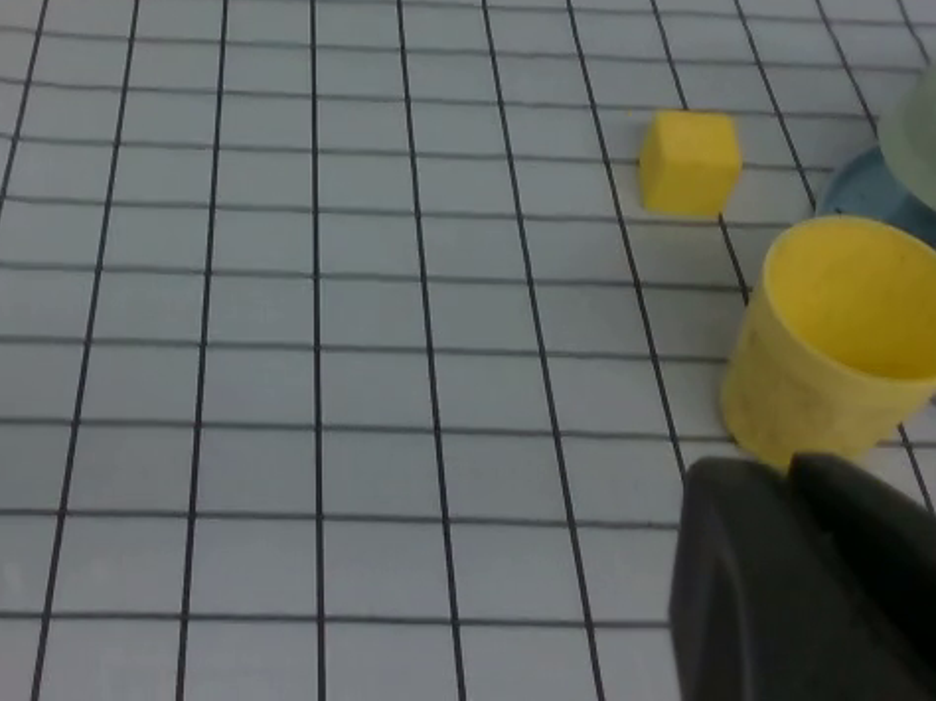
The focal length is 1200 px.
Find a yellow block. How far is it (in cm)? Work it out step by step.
Pixel: (692, 156)
Opposite edges: (688, 215), (693, 112)
Span in pixels = √((693 - 688)² + (215 - 112)²) = 103 px
Physical span ≈ 5.1 cm
Depth = focal length · physical span / span in pixels = 1200 · 5.1 / 103 = 59.4 cm
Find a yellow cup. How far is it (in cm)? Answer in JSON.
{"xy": [832, 380], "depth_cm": 46.0}
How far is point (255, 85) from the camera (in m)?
0.649
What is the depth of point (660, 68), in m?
0.681
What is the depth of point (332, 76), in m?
0.660
